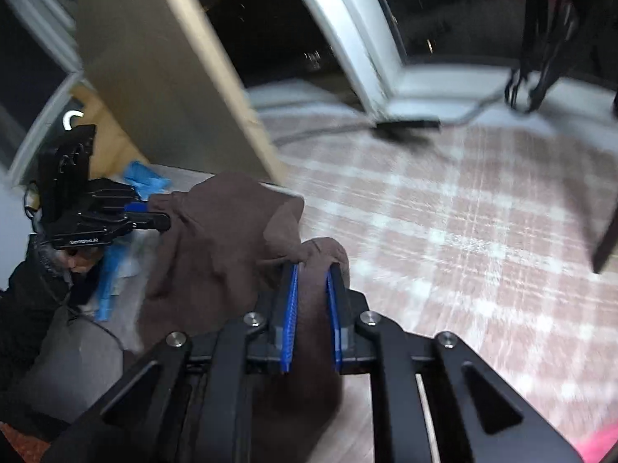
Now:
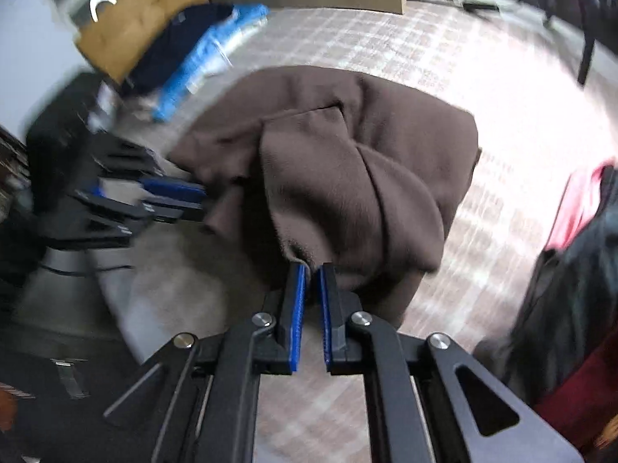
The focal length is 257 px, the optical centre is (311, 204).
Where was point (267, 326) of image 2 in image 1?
on the gripper
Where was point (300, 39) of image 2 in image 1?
hidden
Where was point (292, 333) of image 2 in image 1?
on the gripper
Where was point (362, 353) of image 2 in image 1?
on the gripper
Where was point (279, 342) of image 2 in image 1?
on the gripper
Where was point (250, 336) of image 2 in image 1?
on the gripper
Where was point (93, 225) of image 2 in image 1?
moved
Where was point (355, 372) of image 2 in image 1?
on the gripper
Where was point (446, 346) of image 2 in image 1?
on the gripper
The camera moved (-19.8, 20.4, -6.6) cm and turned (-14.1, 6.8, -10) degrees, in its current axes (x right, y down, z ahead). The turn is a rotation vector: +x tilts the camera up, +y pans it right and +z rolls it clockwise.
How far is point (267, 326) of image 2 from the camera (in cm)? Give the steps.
In image 1: it moves with the camera, so can't triangulate
Estimated depth: about 7.0 cm
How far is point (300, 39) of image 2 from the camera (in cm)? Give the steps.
In image 1: hidden, so can't triangulate
Estimated depth: about 38.0 cm
